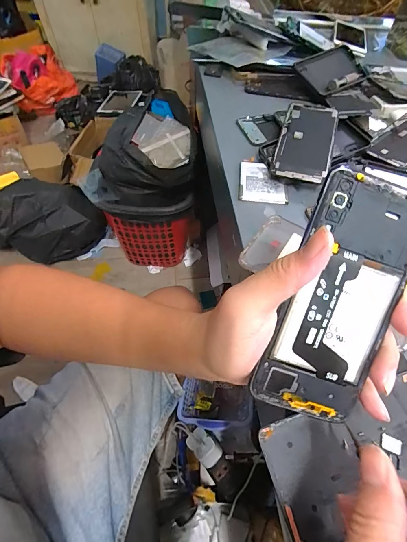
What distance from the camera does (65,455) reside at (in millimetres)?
410

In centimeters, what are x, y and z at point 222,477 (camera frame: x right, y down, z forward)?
(3.9, 40.5, 62.4)

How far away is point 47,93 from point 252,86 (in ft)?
5.062

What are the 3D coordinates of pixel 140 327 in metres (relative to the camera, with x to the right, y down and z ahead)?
(-0.050, 0.044, 0.253)

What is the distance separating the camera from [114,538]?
16.50 inches

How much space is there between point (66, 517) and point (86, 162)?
3.808ft

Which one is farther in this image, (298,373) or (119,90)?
(119,90)

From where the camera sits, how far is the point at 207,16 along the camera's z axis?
1.931 ft

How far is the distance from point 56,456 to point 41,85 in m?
1.804

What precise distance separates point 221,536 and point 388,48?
3.900ft

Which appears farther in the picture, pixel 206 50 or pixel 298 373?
pixel 206 50

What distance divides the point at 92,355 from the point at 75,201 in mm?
954

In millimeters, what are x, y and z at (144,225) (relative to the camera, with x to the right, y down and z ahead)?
(-178, -141, 939)

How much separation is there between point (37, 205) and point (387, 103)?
3.409 feet

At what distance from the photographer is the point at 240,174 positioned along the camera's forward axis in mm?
390

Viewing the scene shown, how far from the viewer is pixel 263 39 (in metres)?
0.531

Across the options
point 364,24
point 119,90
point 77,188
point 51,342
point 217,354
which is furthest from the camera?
point 119,90

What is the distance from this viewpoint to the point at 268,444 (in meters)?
0.220

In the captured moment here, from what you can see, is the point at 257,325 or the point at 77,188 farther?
the point at 77,188

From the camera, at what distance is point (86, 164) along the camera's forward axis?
4.086 feet

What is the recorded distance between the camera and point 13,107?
1363 millimetres

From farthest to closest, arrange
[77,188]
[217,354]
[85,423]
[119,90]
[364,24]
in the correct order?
[119,90]
[77,188]
[364,24]
[85,423]
[217,354]

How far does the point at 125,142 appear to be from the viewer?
0.769m
